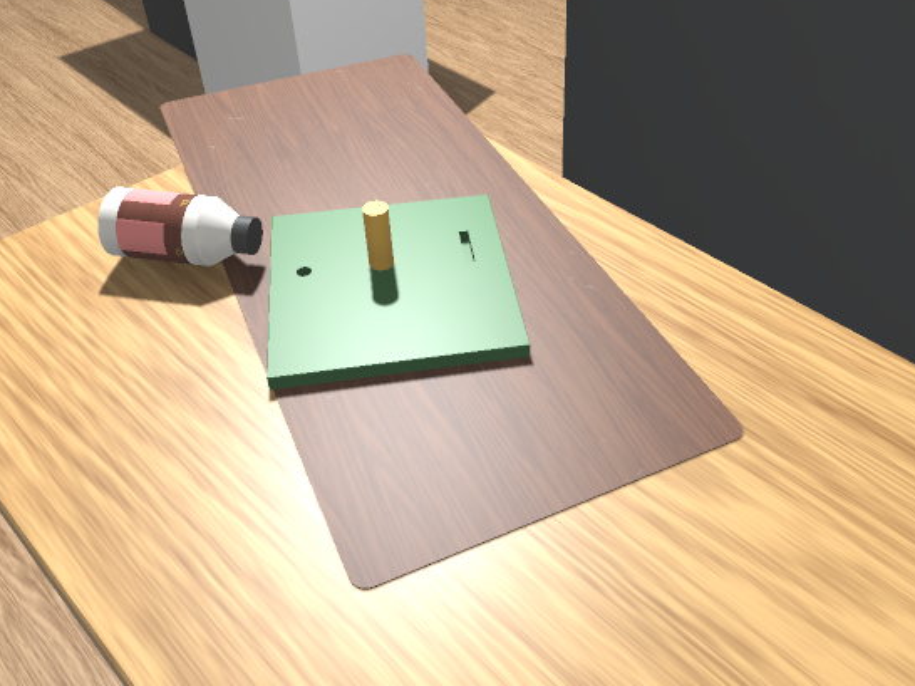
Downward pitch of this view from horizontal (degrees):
42 degrees
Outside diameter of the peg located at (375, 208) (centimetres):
2 cm
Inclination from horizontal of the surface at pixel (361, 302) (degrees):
0 degrees
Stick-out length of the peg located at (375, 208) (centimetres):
5 cm
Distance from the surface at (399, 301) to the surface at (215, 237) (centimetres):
15 cm
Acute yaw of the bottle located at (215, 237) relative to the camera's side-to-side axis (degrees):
13 degrees
